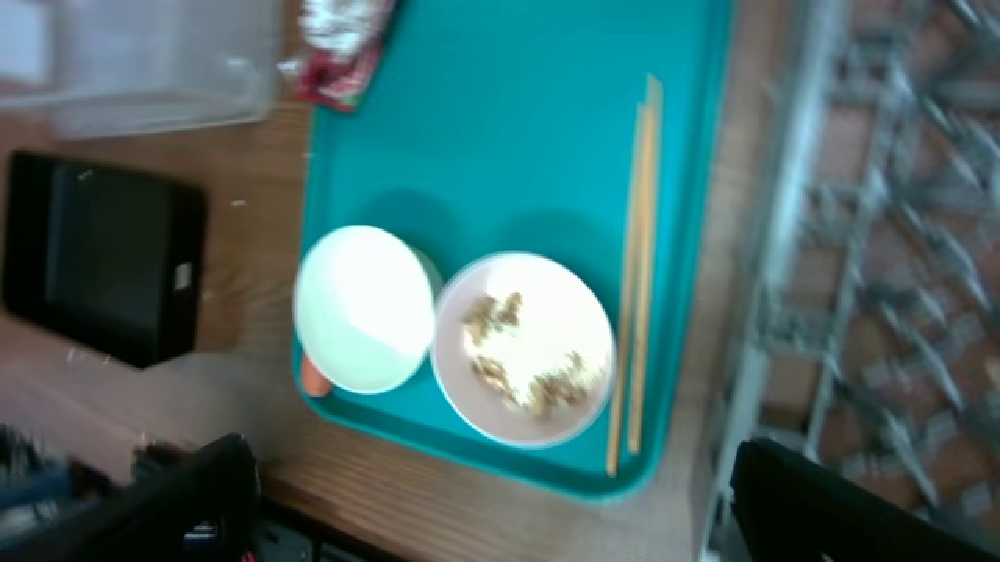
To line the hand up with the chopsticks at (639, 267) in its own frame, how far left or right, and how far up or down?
It's 9.1 centimeters to the right and 5.8 centimeters down in the gripper's frame.
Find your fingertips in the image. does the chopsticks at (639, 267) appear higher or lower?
The chopsticks at (639, 267) is higher in the image.
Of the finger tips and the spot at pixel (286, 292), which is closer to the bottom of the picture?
The finger tips are nearer the bottom of the picture than the spot at pixel (286, 292).
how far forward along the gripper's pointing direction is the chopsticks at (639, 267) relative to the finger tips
22.9 centimeters in the pointing direction.
